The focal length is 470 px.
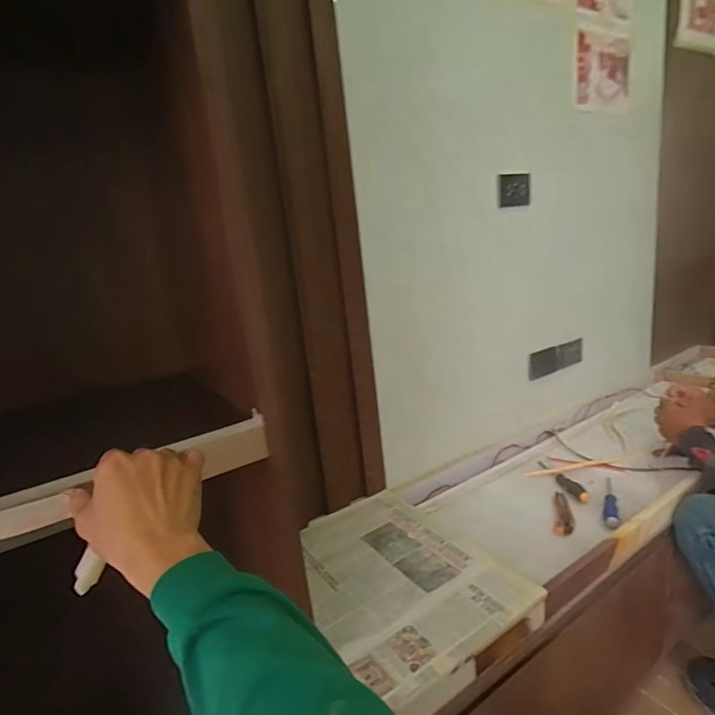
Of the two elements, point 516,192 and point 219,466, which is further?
point 516,192

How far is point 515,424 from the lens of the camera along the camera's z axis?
4.164 feet

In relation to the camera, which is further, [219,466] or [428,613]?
[428,613]

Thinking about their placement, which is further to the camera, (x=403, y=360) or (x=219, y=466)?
(x=403, y=360)

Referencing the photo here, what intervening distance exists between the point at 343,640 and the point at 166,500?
41.0 cm

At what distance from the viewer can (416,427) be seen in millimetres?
1079

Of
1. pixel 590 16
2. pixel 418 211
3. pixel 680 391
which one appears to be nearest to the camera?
pixel 418 211

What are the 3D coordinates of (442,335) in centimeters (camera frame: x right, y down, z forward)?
(19.7, -5.2, 109.3)

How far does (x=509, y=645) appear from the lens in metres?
0.68

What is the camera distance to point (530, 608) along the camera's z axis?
0.70 m

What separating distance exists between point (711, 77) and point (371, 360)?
1.64 m

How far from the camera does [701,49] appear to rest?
1540mm

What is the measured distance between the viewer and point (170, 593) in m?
0.30

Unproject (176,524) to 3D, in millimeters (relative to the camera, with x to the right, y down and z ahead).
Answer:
(-140, 129, 363)

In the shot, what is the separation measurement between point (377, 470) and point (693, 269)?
1656 millimetres

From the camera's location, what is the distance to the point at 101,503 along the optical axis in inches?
14.31

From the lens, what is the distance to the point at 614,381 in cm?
148.6

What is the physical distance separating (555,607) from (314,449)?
488 mm

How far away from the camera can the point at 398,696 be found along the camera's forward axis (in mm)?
576

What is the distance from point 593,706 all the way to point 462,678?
384mm

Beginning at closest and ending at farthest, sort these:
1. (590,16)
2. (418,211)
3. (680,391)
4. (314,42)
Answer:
(314,42) < (418,211) < (680,391) < (590,16)

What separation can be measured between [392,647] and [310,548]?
247 mm

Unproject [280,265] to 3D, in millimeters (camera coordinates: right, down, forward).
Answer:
(-139, -166, 846)
